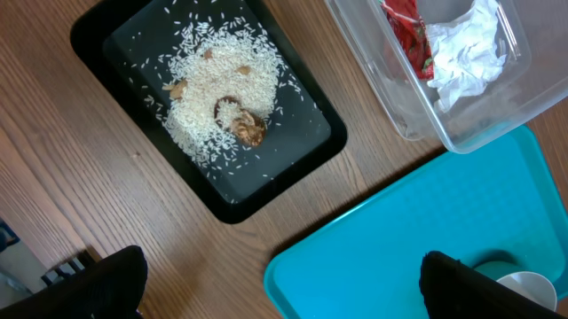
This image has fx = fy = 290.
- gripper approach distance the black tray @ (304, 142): 10.6 inches
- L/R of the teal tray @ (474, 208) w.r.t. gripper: right
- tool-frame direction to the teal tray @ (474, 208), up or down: down
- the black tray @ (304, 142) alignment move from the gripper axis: 1.0 inches to the right / 2.7 inches down
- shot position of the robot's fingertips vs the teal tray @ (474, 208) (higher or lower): lower
